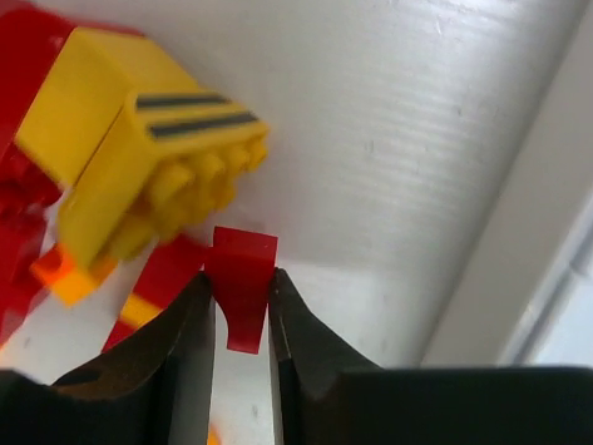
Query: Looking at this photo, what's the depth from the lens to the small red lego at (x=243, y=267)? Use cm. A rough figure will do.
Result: About 13 cm from the camera.
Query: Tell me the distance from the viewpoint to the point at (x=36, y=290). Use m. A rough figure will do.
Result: Close to 0.16 m.
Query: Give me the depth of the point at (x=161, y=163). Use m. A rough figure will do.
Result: 0.09 m or so.
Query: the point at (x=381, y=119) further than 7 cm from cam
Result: yes
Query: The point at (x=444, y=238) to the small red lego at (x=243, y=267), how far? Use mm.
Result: ~63 mm
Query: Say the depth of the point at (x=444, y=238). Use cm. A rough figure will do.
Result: The point at (x=444, y=238) sits about 15 cm away.
